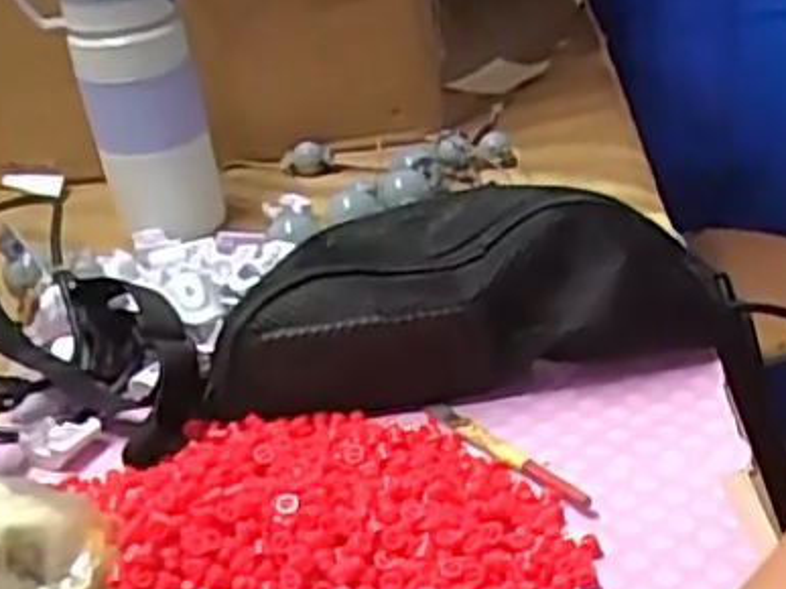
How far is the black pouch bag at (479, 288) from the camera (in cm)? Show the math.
Edge pixels: (203, 387), (756, 339)
Physical size ≈ 29.7 cm
Size in the image = √((756 - 203)² + (387 - 339)²) = 555 px
Focal length ≈ 1150 px
Distance from the camera = focal length · physical size / size in the image = 1150 · 29.7 / 555 = 61.5 cm
